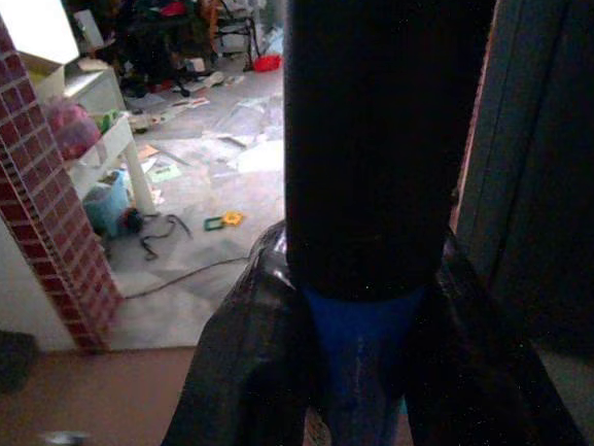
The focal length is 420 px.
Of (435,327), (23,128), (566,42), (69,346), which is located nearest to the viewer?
(435,327)

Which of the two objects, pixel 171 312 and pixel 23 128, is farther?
pixel 171 312

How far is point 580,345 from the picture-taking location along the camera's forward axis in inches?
35.96

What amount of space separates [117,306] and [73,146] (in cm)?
43.3

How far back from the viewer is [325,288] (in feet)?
0.211

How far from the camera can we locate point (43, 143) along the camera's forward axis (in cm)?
87.3

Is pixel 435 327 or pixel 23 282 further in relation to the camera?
pixel 23 282

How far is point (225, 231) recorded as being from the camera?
144.2 cm

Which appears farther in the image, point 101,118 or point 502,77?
point 101,118

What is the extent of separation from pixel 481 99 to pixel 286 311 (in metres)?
0.805

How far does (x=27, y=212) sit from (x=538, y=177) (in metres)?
0.974

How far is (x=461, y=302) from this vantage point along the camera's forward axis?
0.203 ft

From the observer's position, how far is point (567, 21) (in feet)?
2.061

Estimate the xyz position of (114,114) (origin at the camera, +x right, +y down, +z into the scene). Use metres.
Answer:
(-0.568, -0.337, 1.321)

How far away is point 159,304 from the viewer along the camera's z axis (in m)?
1.189

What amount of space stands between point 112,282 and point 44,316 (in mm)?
174

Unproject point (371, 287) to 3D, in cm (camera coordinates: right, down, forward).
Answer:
(1.1, 1.0, 6.2)

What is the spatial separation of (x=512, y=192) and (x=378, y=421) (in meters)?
0.859

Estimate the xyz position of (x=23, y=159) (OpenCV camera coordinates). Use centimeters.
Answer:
(-51.5, -12.1, 80.5)

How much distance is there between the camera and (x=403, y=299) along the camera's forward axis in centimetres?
6.4

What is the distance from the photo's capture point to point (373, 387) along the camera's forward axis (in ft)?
0.243

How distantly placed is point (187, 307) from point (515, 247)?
0.834 metres

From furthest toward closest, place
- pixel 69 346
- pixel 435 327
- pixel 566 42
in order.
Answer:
pixel 69 346, pixel 566 42, pixel 435 327
